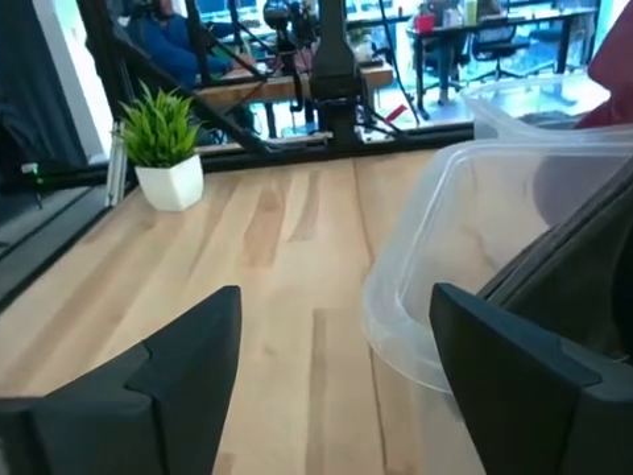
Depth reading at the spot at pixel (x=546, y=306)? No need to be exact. 158 millimeters
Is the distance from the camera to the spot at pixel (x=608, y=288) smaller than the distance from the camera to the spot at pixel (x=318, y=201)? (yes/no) Yes
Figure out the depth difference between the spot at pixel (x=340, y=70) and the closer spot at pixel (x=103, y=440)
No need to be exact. 622 millimeters
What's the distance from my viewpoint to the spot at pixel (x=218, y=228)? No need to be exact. 549 millimeters
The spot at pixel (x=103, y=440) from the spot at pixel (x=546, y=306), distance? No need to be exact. 155 millimeters
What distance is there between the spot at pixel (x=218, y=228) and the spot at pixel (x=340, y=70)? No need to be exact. 321 millimeters
